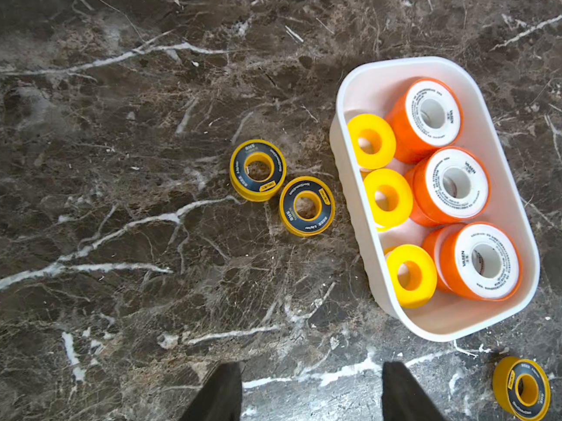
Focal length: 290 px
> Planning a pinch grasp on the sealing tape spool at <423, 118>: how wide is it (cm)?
Somewhere near 8 centimeters.
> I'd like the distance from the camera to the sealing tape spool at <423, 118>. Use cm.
I'd say 32 centimeters.
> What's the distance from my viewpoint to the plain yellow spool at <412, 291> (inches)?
Close to 11 inches.
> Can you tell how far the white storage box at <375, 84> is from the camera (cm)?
I'd say 30 centimeters.
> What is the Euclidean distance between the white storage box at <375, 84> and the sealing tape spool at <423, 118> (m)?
approx 0.06 meters
